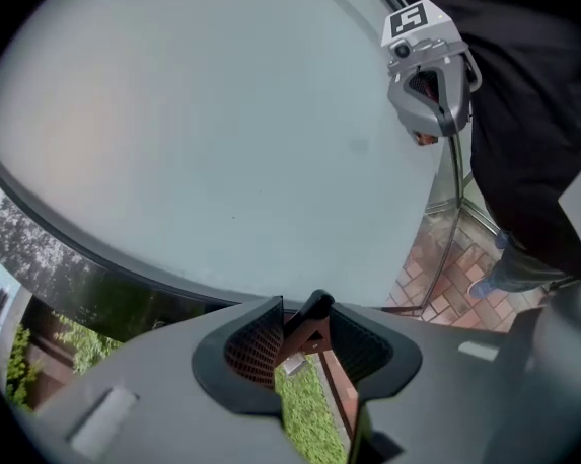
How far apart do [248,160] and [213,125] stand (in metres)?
0.13

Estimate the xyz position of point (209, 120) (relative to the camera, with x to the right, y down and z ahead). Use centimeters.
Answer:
(-19.8, -26.4, 29.8)

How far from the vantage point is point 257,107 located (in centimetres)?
30.3

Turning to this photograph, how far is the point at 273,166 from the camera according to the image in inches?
15.89

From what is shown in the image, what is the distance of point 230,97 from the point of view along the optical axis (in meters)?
0.28

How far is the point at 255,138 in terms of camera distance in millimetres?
350

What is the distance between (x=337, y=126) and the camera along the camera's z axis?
35.5 cm

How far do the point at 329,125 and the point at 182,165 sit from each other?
0.41 metres

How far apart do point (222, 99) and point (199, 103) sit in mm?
56

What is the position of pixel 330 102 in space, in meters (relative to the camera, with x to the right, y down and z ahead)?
(0.094, -0.332, 0.313)

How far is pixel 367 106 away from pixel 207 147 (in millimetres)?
443

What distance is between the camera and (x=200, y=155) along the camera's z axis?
0.35 metres

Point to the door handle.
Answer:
[313,304]

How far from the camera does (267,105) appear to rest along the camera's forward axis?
303 mm

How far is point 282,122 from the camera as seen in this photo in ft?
1.10
